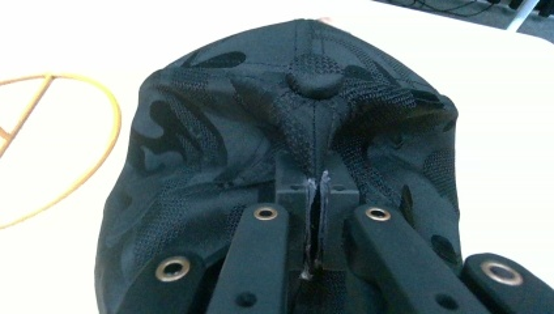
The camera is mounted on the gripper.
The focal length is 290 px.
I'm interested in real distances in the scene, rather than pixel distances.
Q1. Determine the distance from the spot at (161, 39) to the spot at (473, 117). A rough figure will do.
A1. approx 13 in

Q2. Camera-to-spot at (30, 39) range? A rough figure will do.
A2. Roughly 12 in.

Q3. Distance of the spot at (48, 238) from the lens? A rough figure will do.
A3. Around 7 in.

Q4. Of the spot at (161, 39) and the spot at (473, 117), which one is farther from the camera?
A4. It's the spot at (161, 39).

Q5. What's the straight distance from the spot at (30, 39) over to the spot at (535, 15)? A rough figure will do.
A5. Around 97 in, point to point.

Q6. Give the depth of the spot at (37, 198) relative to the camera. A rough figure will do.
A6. Somewhere near 8 in.

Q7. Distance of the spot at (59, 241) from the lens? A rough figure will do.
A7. It's roughly 7 in from the lens.

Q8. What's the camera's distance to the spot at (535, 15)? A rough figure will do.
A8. It's about 68 in away.

